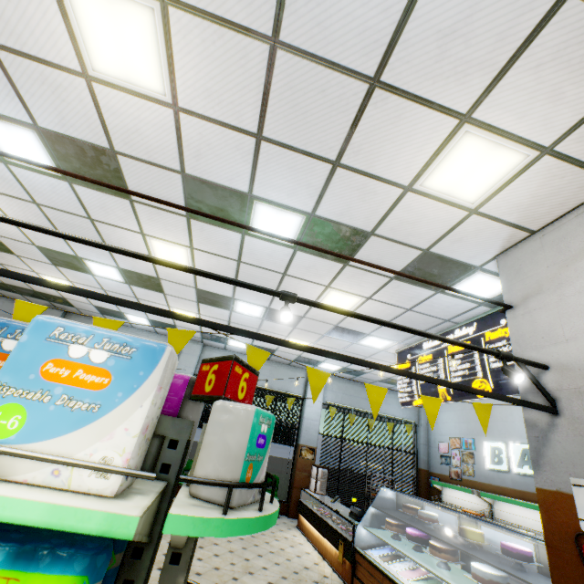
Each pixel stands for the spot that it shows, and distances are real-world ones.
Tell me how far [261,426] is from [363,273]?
4187mm

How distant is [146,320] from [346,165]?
915 centimetres

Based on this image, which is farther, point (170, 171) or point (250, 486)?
point (170, 171)

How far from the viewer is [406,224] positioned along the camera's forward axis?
3.91 metres

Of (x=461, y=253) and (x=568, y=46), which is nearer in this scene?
(x=568, y=46)

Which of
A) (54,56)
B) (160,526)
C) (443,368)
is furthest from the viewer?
(443,368)

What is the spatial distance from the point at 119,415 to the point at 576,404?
3756mm

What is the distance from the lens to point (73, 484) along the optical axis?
2.85 ft

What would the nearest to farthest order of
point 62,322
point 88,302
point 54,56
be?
point 62,322
point 54,56
point 88,302

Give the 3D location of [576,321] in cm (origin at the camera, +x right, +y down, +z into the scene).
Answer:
(286, 30, 293)

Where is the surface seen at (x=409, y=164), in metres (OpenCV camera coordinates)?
(1.25, -1.36, 3.12)

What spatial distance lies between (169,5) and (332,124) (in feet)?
5.25

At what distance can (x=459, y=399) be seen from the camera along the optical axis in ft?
19.0

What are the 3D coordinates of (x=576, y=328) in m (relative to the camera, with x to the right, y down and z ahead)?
(2.84, 0.37, 2.92)

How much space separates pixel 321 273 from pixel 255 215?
1.70m

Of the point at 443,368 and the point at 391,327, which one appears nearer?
the point at 391,327

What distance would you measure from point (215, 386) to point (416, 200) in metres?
3.20

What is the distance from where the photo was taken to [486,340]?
211 inches

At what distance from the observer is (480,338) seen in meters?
5.52

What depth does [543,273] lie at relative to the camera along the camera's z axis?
3.40 meters

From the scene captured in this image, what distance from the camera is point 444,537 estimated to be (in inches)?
171

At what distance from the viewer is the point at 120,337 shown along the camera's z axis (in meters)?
1.06

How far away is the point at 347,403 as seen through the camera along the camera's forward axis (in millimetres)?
12031
